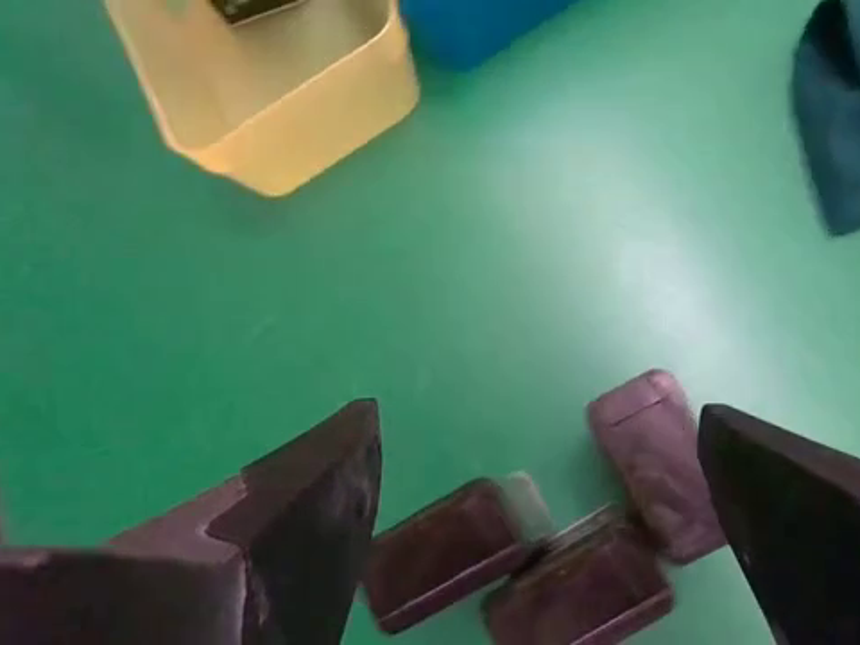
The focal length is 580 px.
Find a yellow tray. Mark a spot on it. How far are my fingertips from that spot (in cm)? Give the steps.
Where the fingertips would meet: at (542, 425), depth ≈ 10.9 cm
Yellow tray: at (312, 56), depth ≈ 35.5 cm
Ahead = object depth − fingertip depth = 35.5 − 10.9 = 24.6 cm
Right of the fingertips ≈ -11.7 cm
Down from the fingertips ≈ -18.4 cm
Distance = √(ahead² + right² + down²) = √(24.6² + (-11.7)² + (-18.4)²) = 32.9 cm
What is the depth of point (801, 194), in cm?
27.8
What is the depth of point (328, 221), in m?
0.327
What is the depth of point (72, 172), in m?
0.378
